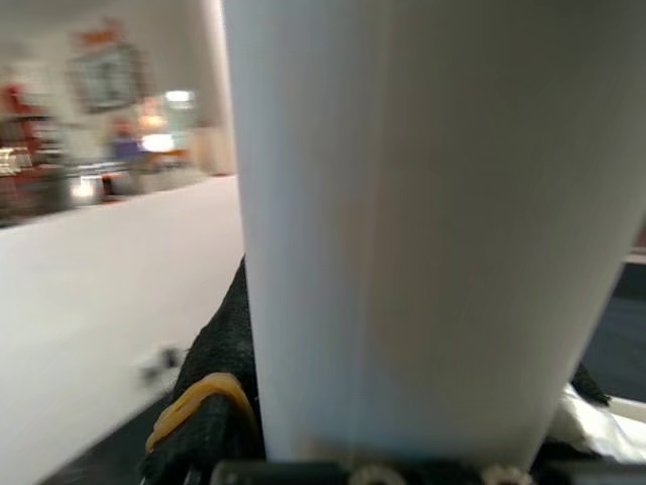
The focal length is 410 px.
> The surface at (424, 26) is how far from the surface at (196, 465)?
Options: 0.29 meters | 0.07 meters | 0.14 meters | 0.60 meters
0.07 meters
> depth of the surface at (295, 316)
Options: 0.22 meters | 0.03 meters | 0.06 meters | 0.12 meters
0.06 meters
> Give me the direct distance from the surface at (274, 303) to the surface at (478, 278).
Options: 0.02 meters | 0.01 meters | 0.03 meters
0.03 meters
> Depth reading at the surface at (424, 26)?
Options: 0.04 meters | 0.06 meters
0.04 meters
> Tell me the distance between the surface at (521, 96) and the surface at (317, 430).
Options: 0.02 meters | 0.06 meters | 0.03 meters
0.06 meters
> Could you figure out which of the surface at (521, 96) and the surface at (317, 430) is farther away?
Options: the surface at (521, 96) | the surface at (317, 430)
the surface at (317, 430)
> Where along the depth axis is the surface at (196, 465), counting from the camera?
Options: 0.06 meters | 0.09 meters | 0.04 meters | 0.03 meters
0.06 meters
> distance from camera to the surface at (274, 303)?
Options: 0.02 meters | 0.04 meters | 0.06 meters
0.06 meters
